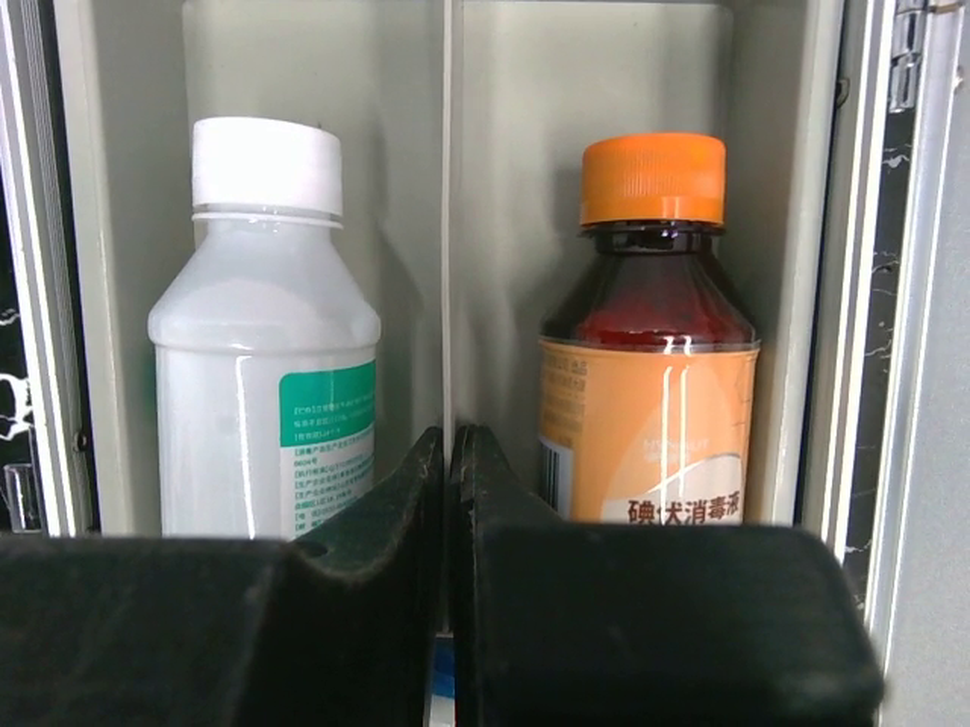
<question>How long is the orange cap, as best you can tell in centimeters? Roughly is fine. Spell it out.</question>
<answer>Three centimetres.</answer>
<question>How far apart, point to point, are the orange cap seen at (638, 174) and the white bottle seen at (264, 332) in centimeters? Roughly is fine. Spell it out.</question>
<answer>Seven centimetres.</answer>
